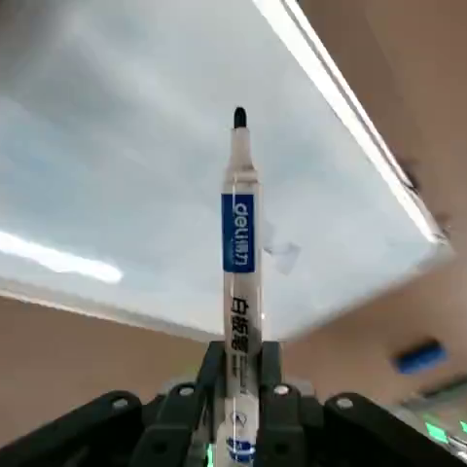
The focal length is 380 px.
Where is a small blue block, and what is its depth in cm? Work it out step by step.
Location: (417, 357)
Endpoints: (394, 367), (443, 347)
Apparent size = √((443 - 394)² + (367 - 347)²) = 53 px
Actual size ≈ 10.2 cm
Depth = focal length × actual size / apparent size = 380 × 10.2 / 53 = 73.1 cm
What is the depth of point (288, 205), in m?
0.294
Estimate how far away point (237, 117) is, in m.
0.130
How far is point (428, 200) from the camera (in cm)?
34.2
